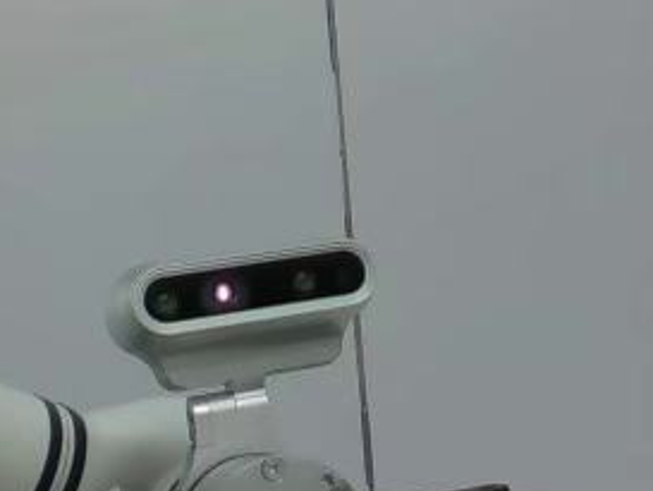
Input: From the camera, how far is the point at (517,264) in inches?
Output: approx. 35.2 inches
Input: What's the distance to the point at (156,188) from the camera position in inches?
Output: approx. 34.1 inches
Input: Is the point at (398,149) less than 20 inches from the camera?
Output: no
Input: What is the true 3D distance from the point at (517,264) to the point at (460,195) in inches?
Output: approx. 2.2 inches
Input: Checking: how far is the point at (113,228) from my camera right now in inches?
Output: approx. 34.0 inches
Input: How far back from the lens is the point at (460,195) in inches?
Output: approx. 35.0 inches
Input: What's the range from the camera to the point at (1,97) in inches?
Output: approx. 33.7 inches
